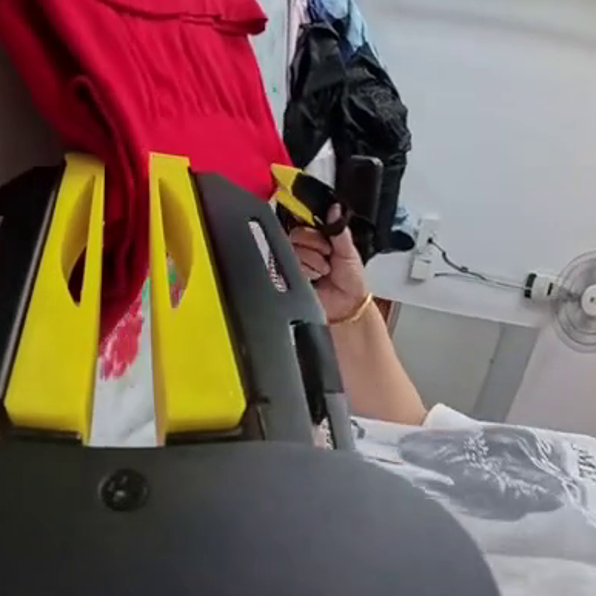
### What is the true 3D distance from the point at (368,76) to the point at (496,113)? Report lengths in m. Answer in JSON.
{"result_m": 1.35}

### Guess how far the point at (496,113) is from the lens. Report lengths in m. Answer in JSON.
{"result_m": 2.15}

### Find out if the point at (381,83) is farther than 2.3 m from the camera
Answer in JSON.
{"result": false}

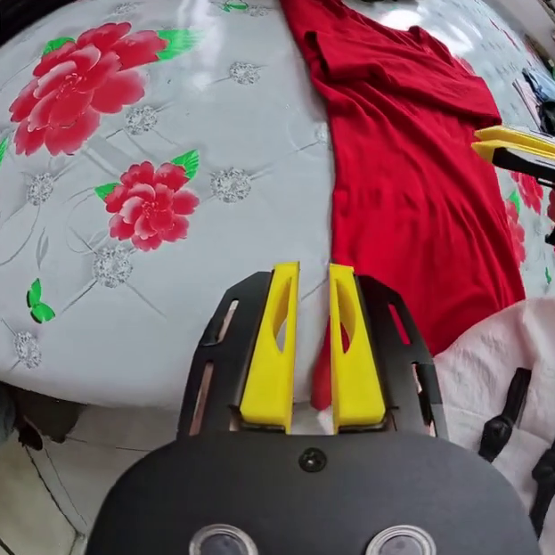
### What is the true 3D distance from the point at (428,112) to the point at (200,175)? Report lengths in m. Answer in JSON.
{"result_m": 0.34}

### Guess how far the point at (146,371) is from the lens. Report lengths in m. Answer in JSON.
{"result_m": 0.19}

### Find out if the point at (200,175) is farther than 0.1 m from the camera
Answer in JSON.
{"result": true}

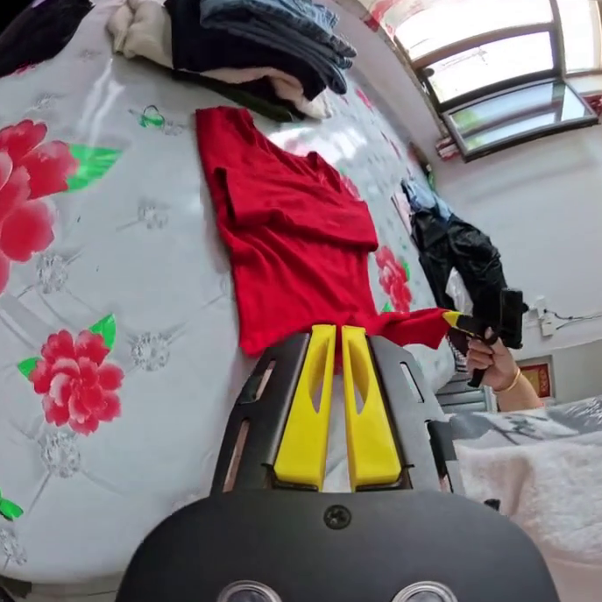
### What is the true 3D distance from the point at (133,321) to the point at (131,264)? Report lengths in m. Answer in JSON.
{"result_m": 0.06}

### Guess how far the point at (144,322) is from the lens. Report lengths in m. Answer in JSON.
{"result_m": 0.22}

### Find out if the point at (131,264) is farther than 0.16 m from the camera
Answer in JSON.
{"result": true}

